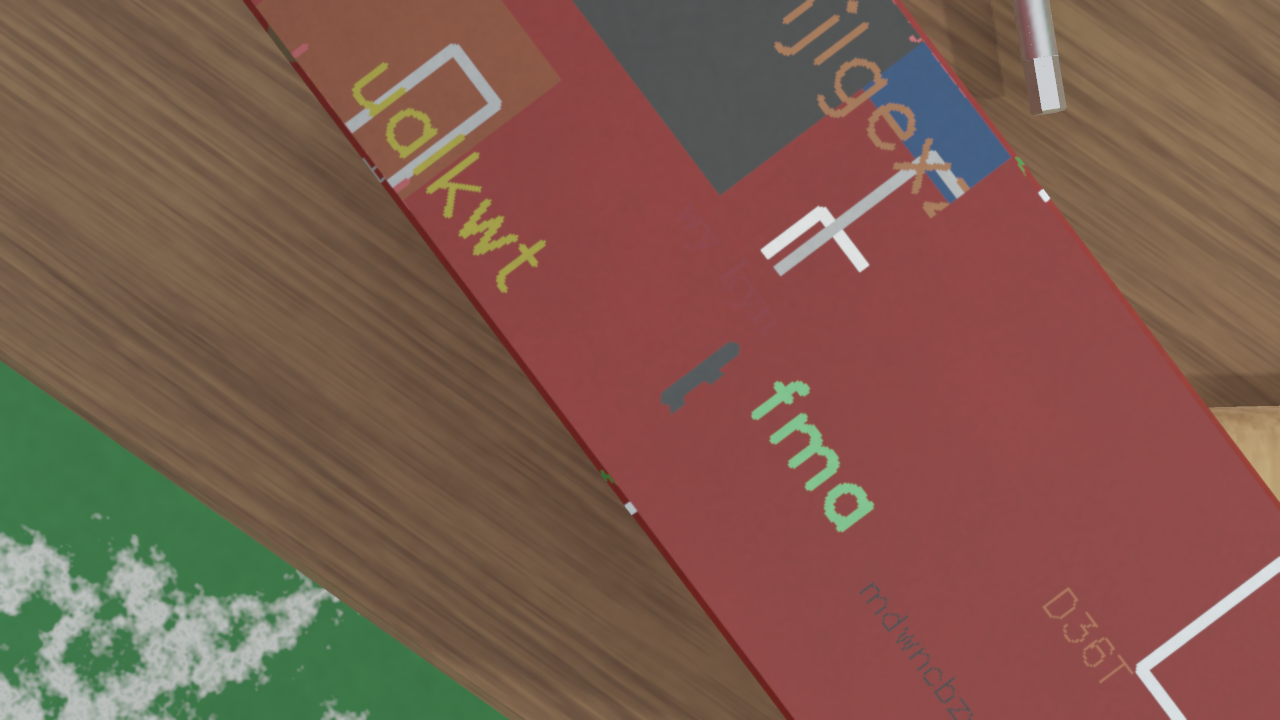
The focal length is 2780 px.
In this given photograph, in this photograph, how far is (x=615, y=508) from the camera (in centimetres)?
51.9

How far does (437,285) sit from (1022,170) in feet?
0.722

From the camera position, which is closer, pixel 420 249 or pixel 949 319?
pixel 949 319

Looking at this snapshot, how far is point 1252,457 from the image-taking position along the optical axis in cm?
49.4

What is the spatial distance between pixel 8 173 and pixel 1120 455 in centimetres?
27.1

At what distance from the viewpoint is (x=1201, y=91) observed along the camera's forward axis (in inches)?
20.43

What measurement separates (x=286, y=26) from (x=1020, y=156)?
0.233 metres

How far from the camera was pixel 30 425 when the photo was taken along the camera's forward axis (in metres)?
1.154

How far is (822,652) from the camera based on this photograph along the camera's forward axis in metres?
0.315

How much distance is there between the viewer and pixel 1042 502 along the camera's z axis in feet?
1.032

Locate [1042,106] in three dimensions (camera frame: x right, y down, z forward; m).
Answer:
(0.073, -0.046, 0.505)

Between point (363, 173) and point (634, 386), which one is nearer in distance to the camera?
point (634, 386)

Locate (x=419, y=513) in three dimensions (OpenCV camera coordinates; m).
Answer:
(-0.041, 0.029, 0.519)

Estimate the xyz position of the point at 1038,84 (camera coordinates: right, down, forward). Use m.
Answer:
(0.072, -0.050, 0.505)

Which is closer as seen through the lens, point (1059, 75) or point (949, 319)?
point (949, 319)

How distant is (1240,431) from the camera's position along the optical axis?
49.7 centimetres

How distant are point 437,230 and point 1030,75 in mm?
217

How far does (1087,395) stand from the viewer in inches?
12.38

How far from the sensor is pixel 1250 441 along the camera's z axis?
49.5 cm
